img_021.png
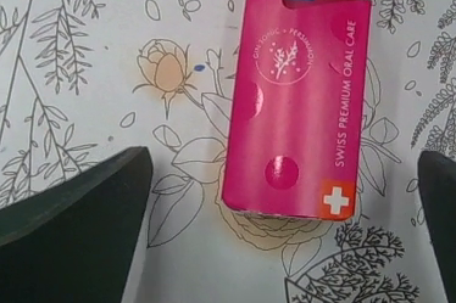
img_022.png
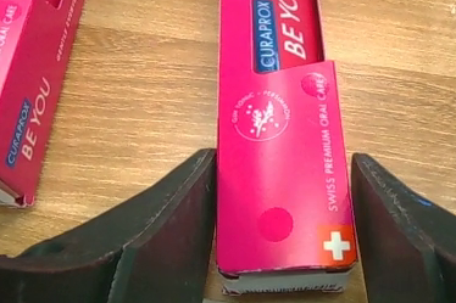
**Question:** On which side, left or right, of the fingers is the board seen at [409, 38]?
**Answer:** right

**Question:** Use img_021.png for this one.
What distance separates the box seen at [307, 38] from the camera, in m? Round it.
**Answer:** about 0.13 metres

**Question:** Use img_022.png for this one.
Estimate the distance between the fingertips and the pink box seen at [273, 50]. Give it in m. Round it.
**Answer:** about 0.04 metres

